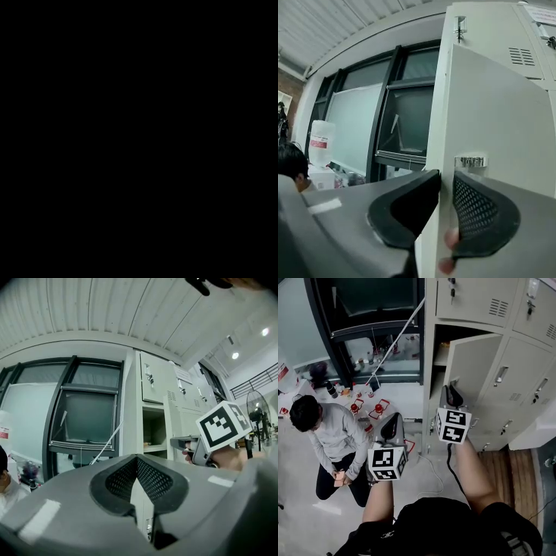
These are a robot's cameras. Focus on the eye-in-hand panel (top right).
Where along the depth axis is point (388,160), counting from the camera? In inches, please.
47.2 in
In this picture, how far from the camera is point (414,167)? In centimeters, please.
105.1 cm
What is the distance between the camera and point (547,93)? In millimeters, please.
133 mm
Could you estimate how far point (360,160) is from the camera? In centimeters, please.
153.9 cm
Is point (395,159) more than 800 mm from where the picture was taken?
yes
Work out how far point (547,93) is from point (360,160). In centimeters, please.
178.8 cm
